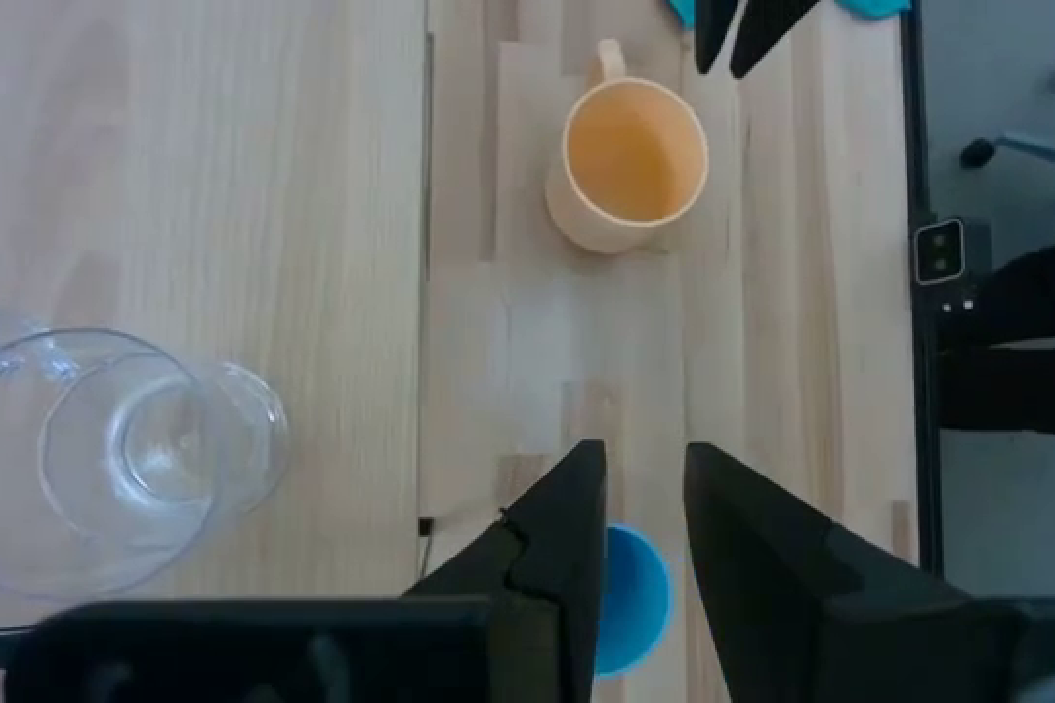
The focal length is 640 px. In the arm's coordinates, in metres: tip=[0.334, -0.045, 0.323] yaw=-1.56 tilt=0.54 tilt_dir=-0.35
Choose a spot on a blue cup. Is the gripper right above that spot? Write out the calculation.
Blue cup: pixel (633, 623)
Spot straight below the gripper: (507, 457)
Offset right in the image ≈ 0.064 m
Offset up in the image ≈ -0.090 m
Image right, in the arm's axes = (cos(yaw), sin(yaw)) = (cos(-1.56), sin(-1.56)) = (0.011, -1.000)
Image up, in the arm's axes = (-sin(yaw), cos(yaw)) = (1.000, 0.011)
Move = offset right × image right + offset up × image up = 0.064 × (0.011, -1.000) + (-0.090) × (1.000, 0.011) = (-0.089, -0.065) m
New position = tip + move = (0.334, -0.045) + (-0.089, -0.065) = (0.245, -0.110) m
Length of the move = √((-0.089)² + (-0.065)²) = 0.110 m
Lined up (within 0.02 m)? 0.110 ≥ 0.02, so no
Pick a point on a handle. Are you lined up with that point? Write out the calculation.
Handle: pixel (608, 71)
Spot straight below the gripper: (507, 457)
Offset right in the image ≈ 0.047 m
Offset up in the image ≈ 0.222 m
Image right, in the arm's axes = (cos(yaw), sin(yaw)) = (cos(-1.56), sin(-1.56)) = (0.011, -1.000)
Image up, in the arm's axes = (-sin(yaw), cos(yaw)) = (1.000, 0.011)
Move = offset right × image right + offset up × image up = 0.047 × (0.011, -1.000) + 0.222 × (1.000, 0.011) = (0.223, -0.045) m
New position = tip + move = (0.334, -0.045) + (0.223, -0.045) = (0.557, -0.090) m
Length of the move = √(0.223² + (-0.045)²) = 0.227 m
Lined up (within 0.02 m)? 0.227 ≥ 0.02, so no
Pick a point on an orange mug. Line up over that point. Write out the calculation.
Orange mug: pixel (626, 182)
Spot straight below the gripper: (507, 457)
Offset right in the image ≈ 0.073 m
Offset up in the image ≈ 0.181 m
Image right, in the arm's axes = (cos(yaw), sin(yaw)) = (cos(-1.56), sin(-1.56)) = (0.011, -1.000)
Image up, in the arm's axes = (-sin(yaw), cos(yaw)) = (1.000, 0.011)
Move = offset right × image right + offset up × image up = 0.073 × (0.011, -1.000) + 0.181 × (1.000, 0.011) = (0.182, -0.071) m
New position = tip + move = (0.334, -0.045) + (0.182, -0.071) = (0.516, -0.116) m
Length of the move = √(0.182² + (-0.071)²) = 0.195 m
Lined up before the move (within 0.02 m)? 0.195 ≥ 0.02, so no
